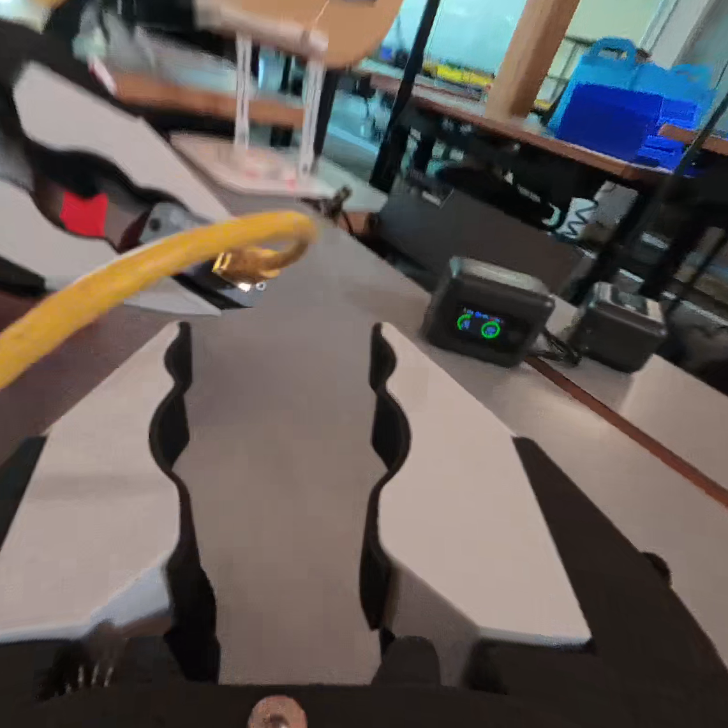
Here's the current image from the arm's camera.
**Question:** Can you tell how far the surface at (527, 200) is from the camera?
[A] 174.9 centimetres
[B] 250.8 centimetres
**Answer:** [B] 250.8 centimetres

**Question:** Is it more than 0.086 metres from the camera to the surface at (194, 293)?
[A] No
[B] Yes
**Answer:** [B] Yes

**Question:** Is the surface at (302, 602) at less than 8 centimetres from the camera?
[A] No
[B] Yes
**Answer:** [A] No

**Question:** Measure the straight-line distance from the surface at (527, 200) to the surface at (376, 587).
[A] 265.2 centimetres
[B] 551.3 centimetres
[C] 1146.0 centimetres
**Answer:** [A] 265.2 centimetres

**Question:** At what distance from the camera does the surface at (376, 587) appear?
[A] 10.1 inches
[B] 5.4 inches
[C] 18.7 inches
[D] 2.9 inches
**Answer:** [D] 2.9 inches

